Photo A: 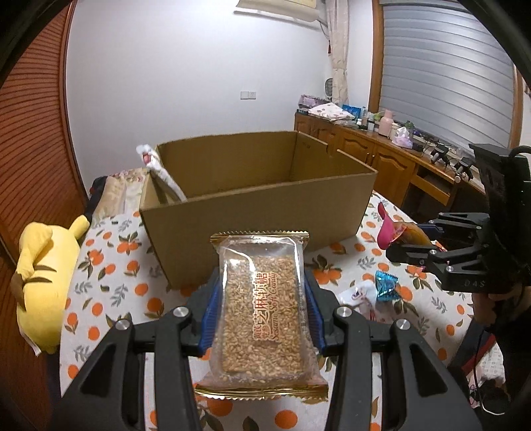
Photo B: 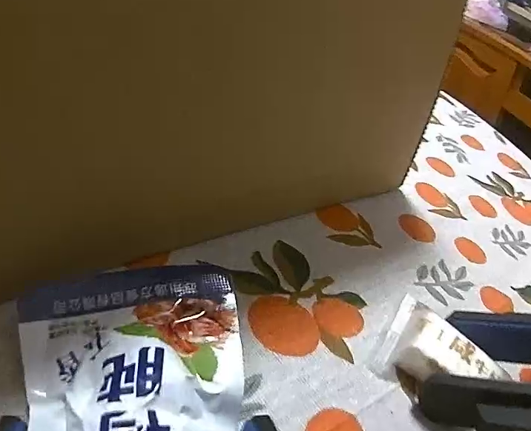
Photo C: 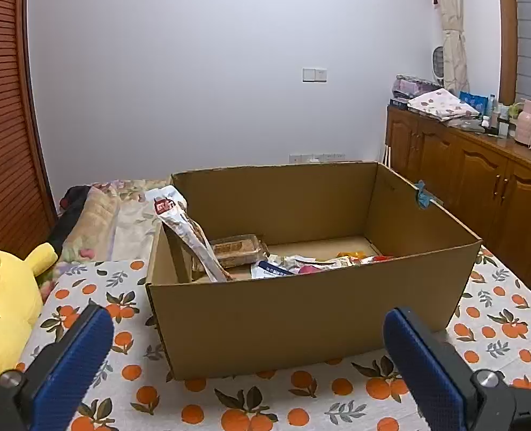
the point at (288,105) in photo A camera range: 205.5 cm
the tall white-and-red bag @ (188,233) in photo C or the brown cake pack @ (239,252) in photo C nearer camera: the tall white-and-red bag
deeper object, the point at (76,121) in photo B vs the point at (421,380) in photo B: the point at (421,380) in photo B
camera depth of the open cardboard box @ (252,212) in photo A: 20.4 cm
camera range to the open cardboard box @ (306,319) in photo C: 26.0 cm
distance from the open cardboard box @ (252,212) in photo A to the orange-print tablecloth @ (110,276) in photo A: 23.3 cm
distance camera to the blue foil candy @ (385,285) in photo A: 22.9 cm
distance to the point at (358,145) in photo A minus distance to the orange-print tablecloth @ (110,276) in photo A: 124.2 cm
